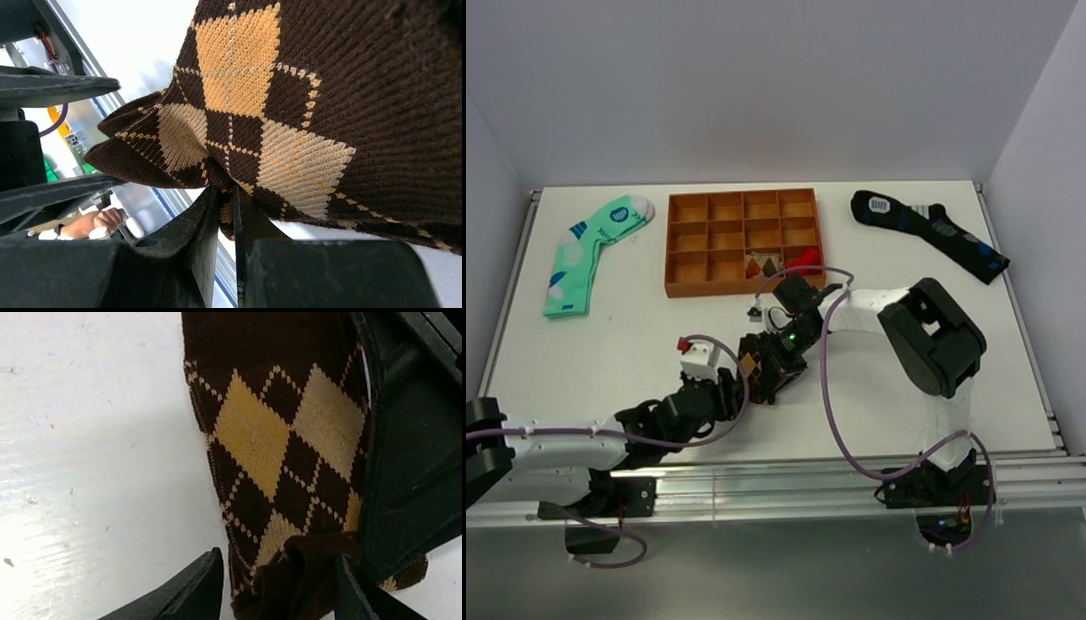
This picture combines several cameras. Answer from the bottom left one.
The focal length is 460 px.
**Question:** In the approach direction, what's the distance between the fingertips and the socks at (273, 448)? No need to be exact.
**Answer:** 7 cm

